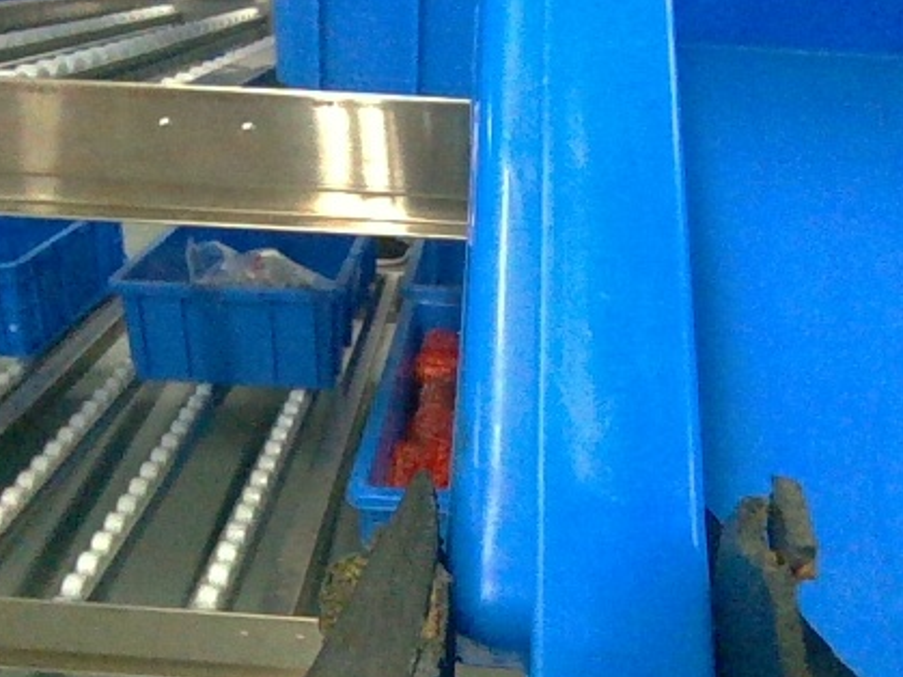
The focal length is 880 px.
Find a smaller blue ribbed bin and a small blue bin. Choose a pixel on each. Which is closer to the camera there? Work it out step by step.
Smaller blue ribbed bin: pixel (373, 499), depth: about 90.3 cm
Small blue bin: pixel (195, 333), depth: about 140.2 cm
Comparison: 90.3 < 140.2
Closer: smaller blue ribbed bin
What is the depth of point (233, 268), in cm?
161.8
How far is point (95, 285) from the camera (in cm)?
167.0
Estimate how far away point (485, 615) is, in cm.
7.7
